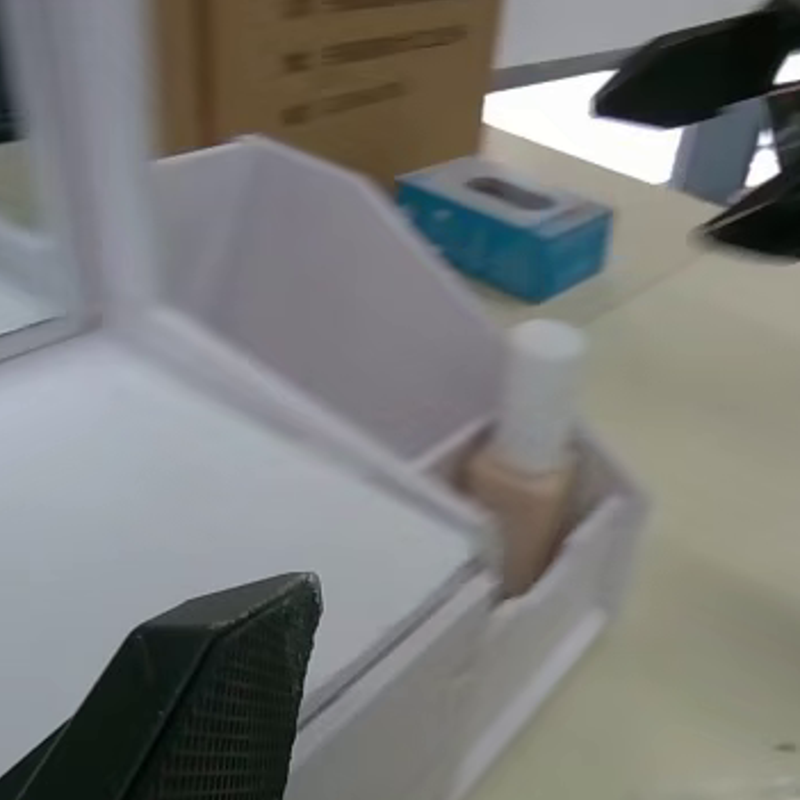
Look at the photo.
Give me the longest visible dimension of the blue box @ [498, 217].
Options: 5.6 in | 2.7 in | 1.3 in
5.6 in
